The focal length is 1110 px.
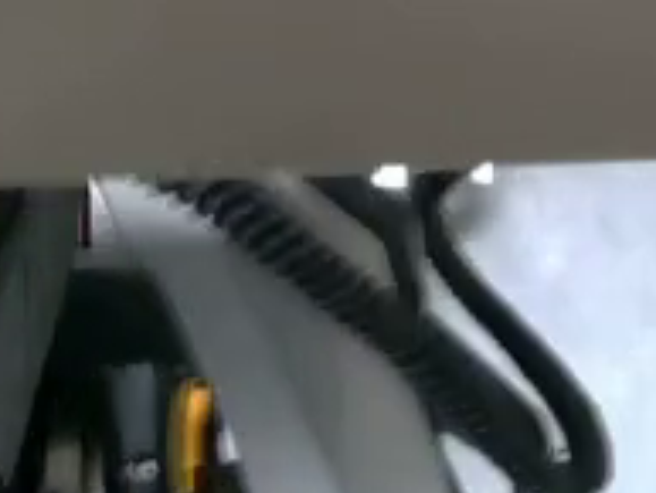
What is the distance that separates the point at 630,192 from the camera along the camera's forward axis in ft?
2.387

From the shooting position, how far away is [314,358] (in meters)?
0.513

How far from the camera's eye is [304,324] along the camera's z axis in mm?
504

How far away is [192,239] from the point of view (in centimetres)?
47.1

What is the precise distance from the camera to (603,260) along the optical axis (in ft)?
2.476

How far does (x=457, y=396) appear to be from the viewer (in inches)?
20.98

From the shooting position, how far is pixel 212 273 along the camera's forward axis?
48.1 centimetres

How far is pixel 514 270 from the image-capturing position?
756 mm

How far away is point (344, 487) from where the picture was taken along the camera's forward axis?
1.759 ft
